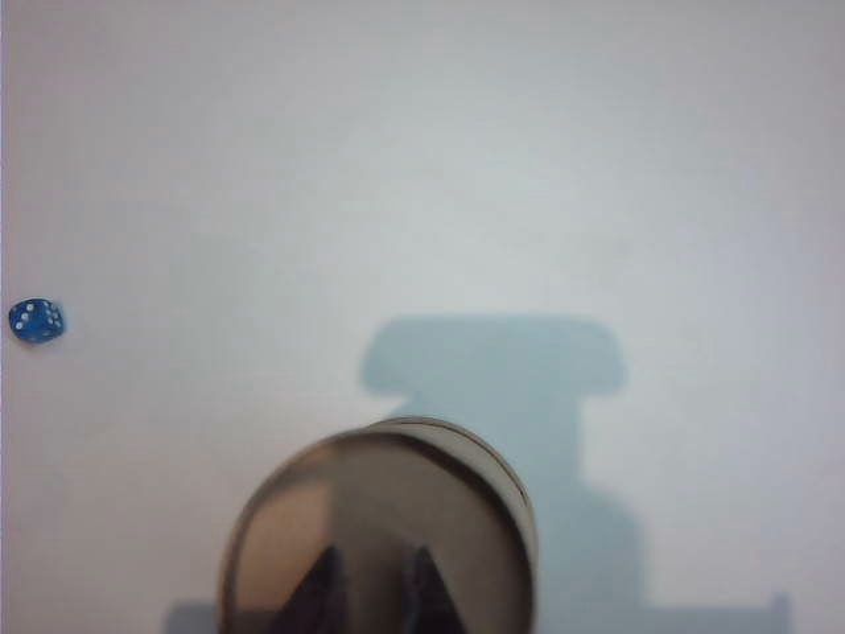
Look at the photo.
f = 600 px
Distance from the fingertips to the blue die at (36, 320): 0.16 metres.
